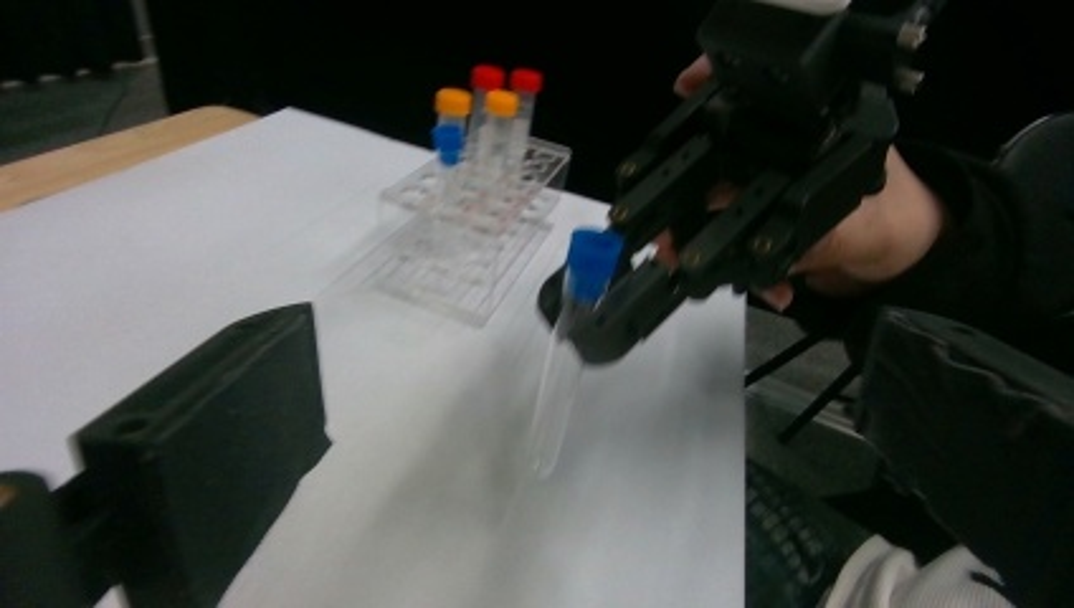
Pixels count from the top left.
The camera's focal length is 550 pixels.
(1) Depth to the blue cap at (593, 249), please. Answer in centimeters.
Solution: 17.9
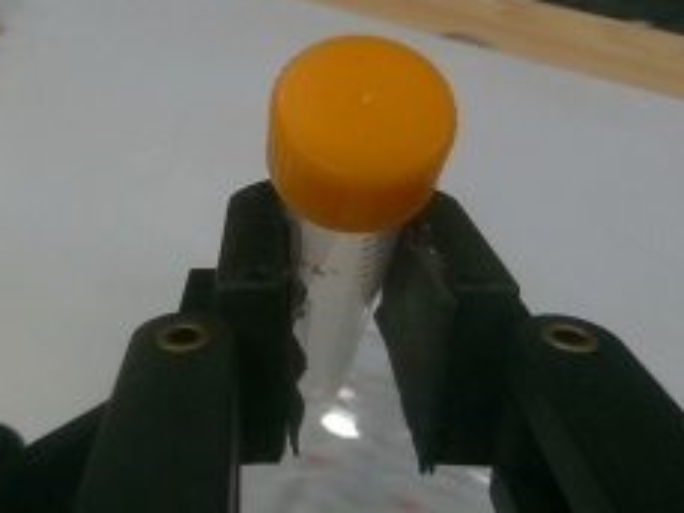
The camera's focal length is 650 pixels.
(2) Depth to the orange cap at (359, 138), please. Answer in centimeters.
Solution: 5.6
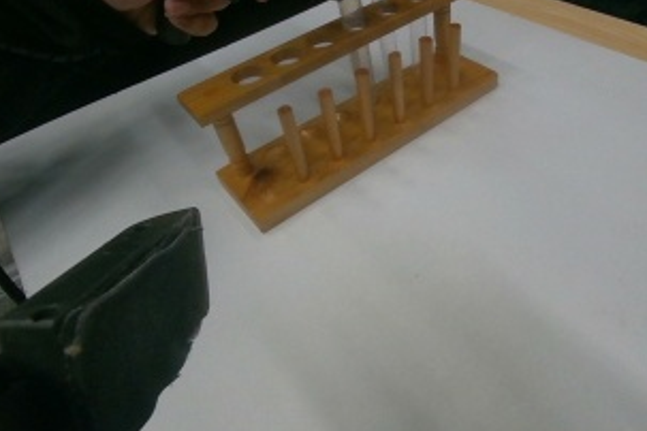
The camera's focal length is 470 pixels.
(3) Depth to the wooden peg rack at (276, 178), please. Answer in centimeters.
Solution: 33.5
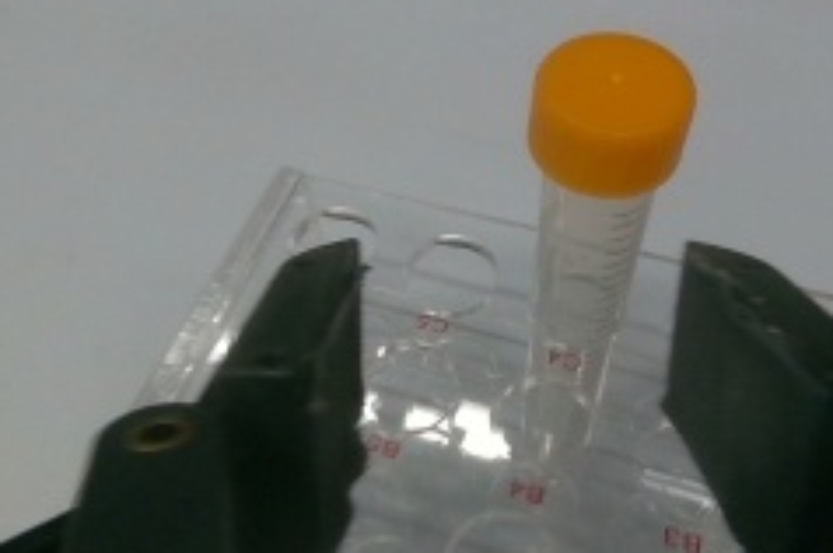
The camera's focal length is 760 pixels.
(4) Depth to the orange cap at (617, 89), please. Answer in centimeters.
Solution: 9.6
